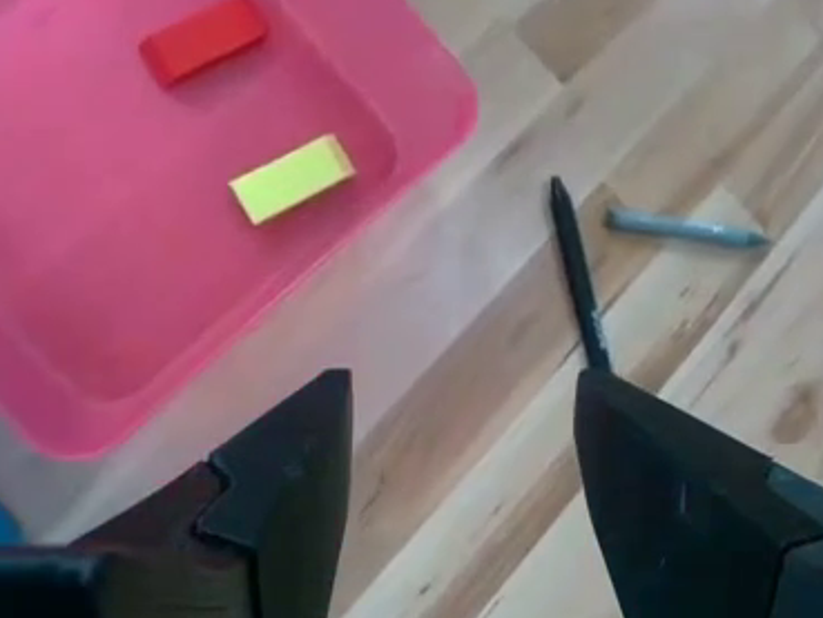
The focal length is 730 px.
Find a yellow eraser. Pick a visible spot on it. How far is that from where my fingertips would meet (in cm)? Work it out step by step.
Where the fingertips would meet: at (477, 407), depth ≈ 11.0 cm
Yellow eraser: at (308, 170), depth ≈ 30.0 cm
Forward = object depth - fingertip depth = 30.0 - 11.0 = 19.0 cm
Right of the fingertips ≈ -5.2 cm
Down from the fingertips ≈ -6.5 cm
Distance = √(forward² + right² + down²) = √(19.0² + (-5.2)² + (-6.5)²) = 20.7 cm
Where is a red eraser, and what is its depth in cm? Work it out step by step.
Location: (219, 30)
Edges: (151, 64), (257, 12)
Size in the image = √((257 - 151)² + (64 - 12)²) = 118 px
Physical size ≈ 4.9 cm
Distance = focal length · physical size / size in the image = 730 · 4.9 / 118 = 30.3 cm
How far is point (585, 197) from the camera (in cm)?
34.2
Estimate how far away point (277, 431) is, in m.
0.082
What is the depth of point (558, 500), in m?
0.321
